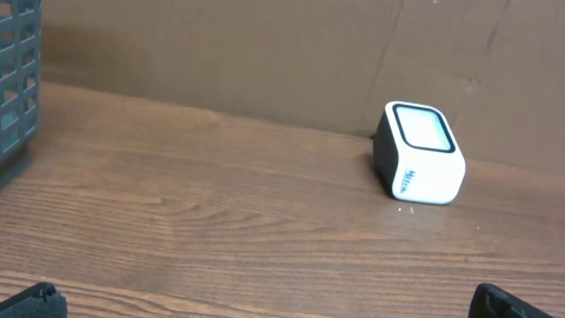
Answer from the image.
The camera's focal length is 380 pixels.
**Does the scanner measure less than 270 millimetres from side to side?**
yes

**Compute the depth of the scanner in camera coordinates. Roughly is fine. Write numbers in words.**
four hundred sixty-one millimetres

